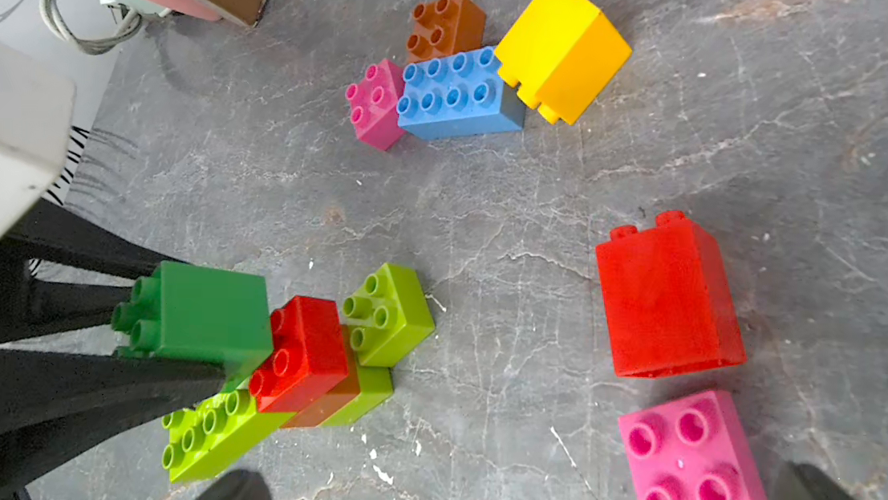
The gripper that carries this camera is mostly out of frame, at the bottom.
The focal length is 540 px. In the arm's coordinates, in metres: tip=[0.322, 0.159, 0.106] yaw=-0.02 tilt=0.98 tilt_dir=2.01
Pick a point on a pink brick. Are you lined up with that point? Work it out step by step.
Pink brick: pixel (692, 461)
Spot straight below the gripper: (674, 464)
Offset right in the picture ~ 0.005 m
Offset up in the picture ~ 0.001 m
Picture right, in the arm's axes = (cos(yaw), sin(yaw)) = (cos(-0.02), sin(-0.02)) = (1.000, -0.020)
Picture up, in the arm's axes = (-sin(yaw), cos(yaw)) = (0.020, 1.000)
Move = offset right * picture right + offset up * picture up = 0.005 * (1.000, -0.020) + 0.001 * (0.020, 1.000) = (0.005, 0.001) m
Target = tip + move = (0.322, 0.159) + (0.005, 0.001) = (0.327, 0.160) m
Length of the move = sqrt(0.005**2 + 0.001**2) = 0.005 m
Lined up (within 0.02 m)? 0.005 < 0.02, so yes
